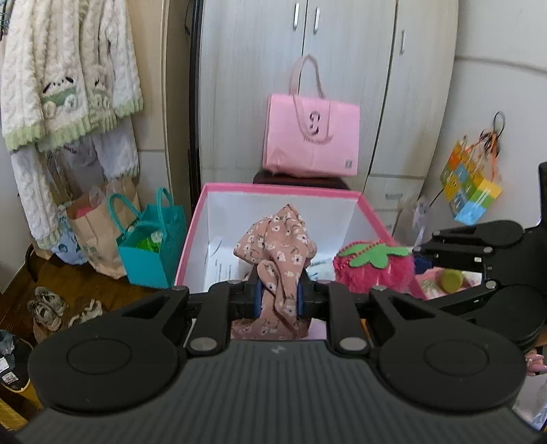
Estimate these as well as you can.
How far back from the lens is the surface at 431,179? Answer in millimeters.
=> Looks like 1071 millimeters.
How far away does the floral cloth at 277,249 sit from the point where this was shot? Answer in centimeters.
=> It's about 13.5 centimeters away.
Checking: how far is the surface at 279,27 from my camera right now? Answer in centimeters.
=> Maybe 70.2 centimeters.
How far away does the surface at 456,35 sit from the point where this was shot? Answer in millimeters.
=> It's 711 millimeters away.
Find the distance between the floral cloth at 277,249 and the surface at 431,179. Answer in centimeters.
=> The distance is about 121.4 centimeters.
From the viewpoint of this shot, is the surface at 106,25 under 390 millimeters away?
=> no
